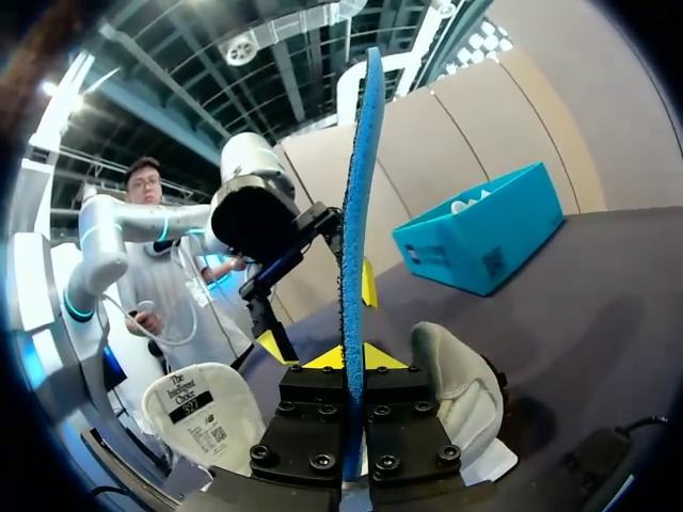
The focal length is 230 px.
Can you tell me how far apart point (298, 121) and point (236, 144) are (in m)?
6.354

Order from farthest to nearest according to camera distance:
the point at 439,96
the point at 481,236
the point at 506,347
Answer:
the point at 439,96, the point at 481,236, the point at 506,347

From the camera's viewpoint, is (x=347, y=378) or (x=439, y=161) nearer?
(x=347, y=378)

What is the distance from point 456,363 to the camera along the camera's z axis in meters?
0.097

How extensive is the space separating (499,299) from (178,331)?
0.909m

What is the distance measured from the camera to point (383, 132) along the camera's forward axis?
5.694ft

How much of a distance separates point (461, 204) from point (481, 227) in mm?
320

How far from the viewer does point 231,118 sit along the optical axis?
3965 millimetres

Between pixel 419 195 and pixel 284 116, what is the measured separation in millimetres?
5197

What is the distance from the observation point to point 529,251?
31.9cm

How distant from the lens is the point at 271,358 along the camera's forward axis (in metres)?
0.574

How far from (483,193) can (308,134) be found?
1.562 meters

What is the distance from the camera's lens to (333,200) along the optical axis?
5.330 ft

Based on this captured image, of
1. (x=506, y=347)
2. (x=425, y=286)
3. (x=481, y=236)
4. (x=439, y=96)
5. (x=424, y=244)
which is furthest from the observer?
(x=439, y=96)

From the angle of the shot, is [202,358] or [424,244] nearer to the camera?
[424,244]

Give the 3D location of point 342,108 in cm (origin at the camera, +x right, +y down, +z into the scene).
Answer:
(-36.3, -391.1, 472.7)

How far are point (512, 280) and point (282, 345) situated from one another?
344mm

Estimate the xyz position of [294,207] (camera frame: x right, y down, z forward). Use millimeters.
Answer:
(-65, -58, 224)

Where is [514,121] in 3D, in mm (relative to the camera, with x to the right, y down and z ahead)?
(1386, -1238, 1302)

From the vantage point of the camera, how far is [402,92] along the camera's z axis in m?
4.831

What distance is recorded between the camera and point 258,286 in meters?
0.220

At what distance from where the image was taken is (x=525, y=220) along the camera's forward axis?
0.314 metres

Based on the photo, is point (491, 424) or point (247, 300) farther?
point (247, 300)
